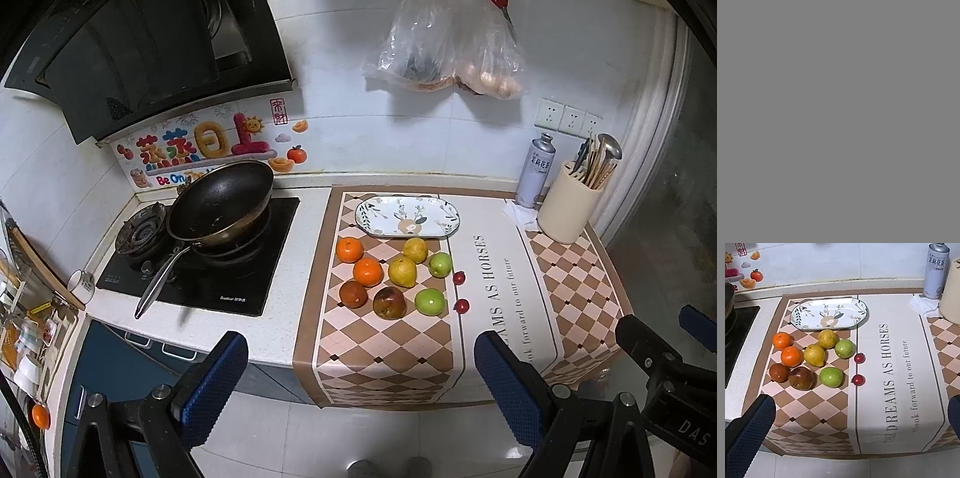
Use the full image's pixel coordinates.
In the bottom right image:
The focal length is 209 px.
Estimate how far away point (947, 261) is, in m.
0.679
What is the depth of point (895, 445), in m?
0.586
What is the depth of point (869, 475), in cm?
100.6
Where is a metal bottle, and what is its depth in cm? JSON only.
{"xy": [936, 267], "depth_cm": 69.1}
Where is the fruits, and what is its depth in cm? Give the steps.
Pixel: (814, 355)
Endpoints: (813, 344), (815, 366)
Size in the image = sqrt((815 - 813)^2 + (366 - 344)^2) = 22 px
Physical size ≈ 6.5 cm
Depth = focal length * physical size / size in the image = 209 * 6.5 / 22 = 61.8 cm
